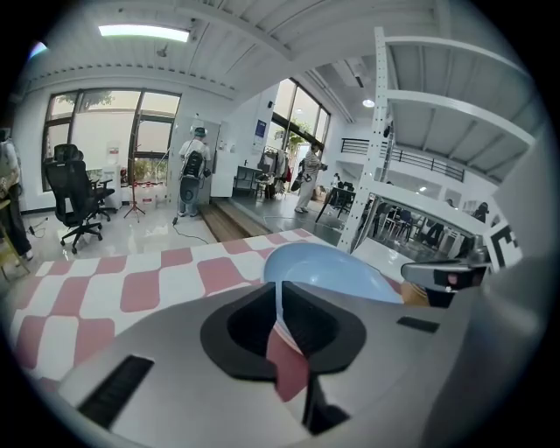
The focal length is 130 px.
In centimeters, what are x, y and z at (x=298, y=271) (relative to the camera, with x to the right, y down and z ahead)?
(4.2, 10.7, 26.1)

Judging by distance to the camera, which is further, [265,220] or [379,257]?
[265,220]

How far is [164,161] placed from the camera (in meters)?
2.270

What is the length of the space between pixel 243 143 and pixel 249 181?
106.3 centimetres

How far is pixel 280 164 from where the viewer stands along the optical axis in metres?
3.969

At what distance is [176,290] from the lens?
16.1 centimetres

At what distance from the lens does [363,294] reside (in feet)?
0.729

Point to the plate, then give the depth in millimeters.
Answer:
(328,266), 280 millimeters

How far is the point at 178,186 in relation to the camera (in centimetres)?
221.4

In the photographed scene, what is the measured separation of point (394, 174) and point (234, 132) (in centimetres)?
675.4

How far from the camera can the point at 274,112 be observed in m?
3.638

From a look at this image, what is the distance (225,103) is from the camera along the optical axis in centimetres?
242.5

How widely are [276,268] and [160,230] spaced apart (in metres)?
2.116

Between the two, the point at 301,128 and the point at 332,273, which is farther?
the point at 301,128

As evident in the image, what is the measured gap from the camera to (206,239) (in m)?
1.669

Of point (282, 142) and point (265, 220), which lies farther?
point (282, 142)

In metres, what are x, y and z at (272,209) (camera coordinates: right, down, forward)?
(-0.128, -0.228, 2.827)

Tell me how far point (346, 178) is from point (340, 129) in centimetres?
286.3
